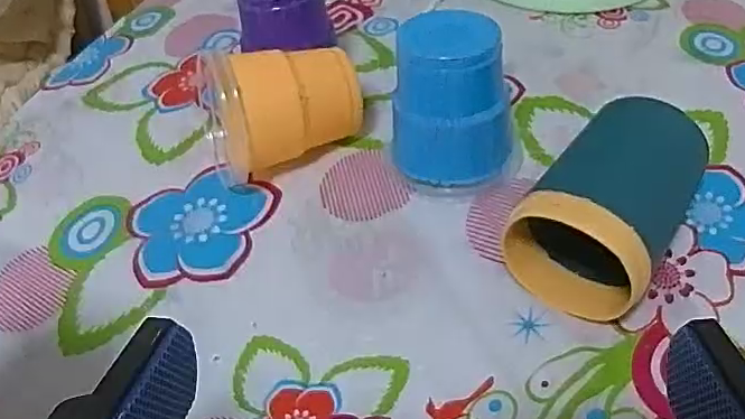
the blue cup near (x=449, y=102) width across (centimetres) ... 5.8
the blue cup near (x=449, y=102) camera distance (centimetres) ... 33.5
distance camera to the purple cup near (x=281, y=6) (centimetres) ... 39.1
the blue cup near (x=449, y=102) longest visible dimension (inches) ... 3.6
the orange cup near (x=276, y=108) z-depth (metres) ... 0.353
